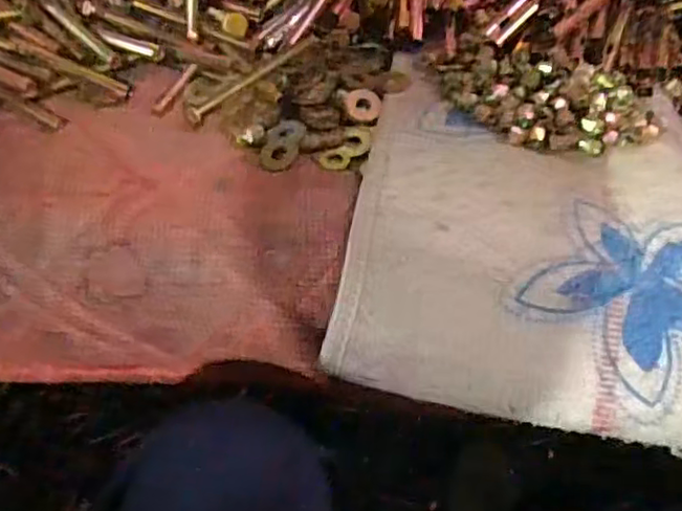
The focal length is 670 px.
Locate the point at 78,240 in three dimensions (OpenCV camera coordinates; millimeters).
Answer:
(-152, -9, 389)

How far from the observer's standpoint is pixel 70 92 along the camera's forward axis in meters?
0.450

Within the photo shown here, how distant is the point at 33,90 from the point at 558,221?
34.3 centimetres

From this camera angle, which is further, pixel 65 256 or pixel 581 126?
pixel 581 126

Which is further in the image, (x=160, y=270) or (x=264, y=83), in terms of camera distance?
(x=264, y=83)

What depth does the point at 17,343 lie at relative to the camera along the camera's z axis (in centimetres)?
42.3

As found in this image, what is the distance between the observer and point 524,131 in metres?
0.439

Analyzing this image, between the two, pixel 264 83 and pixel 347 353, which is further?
pixel 264 83

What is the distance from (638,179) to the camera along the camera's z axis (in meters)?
0.422

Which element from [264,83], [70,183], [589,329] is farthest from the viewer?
[264,83]

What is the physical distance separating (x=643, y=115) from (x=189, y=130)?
0.305 m

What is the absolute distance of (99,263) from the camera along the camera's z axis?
0.391m

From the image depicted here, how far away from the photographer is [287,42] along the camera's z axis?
0.482 metres

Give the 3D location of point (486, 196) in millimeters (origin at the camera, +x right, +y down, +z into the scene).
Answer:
(87, -36, 401)

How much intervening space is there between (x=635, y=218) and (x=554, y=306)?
0.084 metres

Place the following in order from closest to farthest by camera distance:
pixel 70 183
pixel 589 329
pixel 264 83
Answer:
pixel 589 329
pixel 70 183
pixel 264 83

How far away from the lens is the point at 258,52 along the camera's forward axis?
0.477 m

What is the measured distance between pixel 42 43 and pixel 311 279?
25.7 centimetres

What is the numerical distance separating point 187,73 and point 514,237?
25.6 centimetres

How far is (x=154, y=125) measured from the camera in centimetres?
44.2

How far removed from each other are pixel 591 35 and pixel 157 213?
334 millimetres

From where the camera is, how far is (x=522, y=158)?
1.406 feet

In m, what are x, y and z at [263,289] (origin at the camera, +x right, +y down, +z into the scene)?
(-0.045, 0.020, 0.390)
